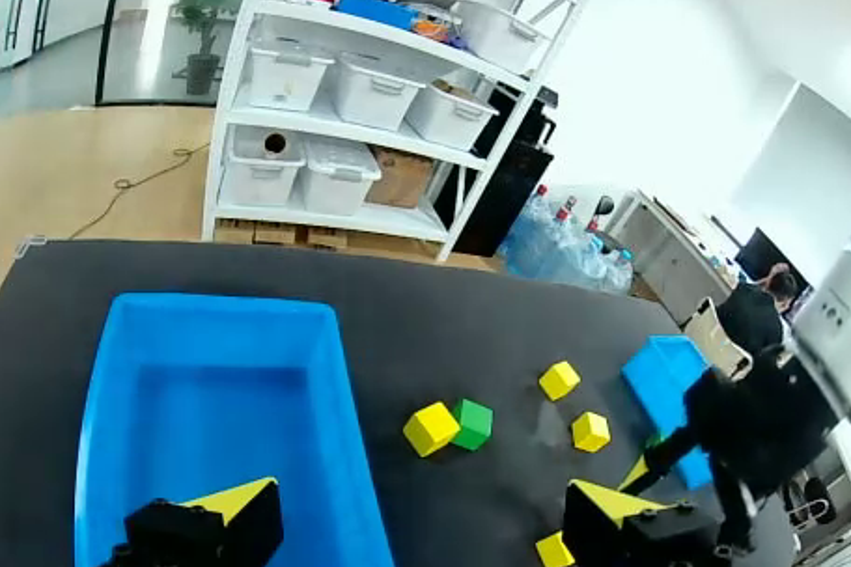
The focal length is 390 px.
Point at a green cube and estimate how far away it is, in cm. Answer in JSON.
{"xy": [474, 418], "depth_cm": 33.5}
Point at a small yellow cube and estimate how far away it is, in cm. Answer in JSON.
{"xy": [592, 431], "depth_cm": 38.2}
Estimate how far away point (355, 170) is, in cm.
139.8
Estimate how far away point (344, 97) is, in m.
1.19
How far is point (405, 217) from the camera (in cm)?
174.7
